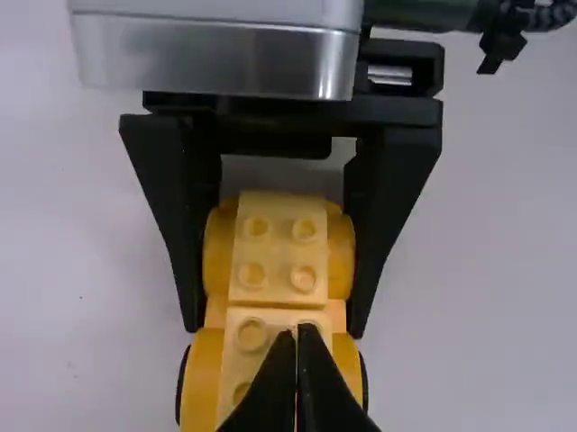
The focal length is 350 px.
**What is the depth separation between the spot at (411, 163) and the spot at (275, 168), the farther of the two? Give it in meters. Round it.**
0.08

**Which is the far one, the spot at (467, 267) or the spot at (137, 332)?**
spot at (467, 267)

**Need depth of the spot at (264, 152) from the camera. Give it in meters. Round it.**
0.16

**Figure out whether the spot at (515, 336) or the spot at (438, 49) is nearer the camera.**
spot at (438, 49)

**Any idea how far the spot at (275, 168) is from the spot at (515, 336)? Give it in meters. Round it.**
0.13

**How much is the distance from the spot at (438, 49) to the spot at (137, 332)? Give it in meters. Round it.**
0.15

**How far is it from the spot at (264, 152) over to the spot at (411, 163)? Give it in meters. Round it.**
0.07

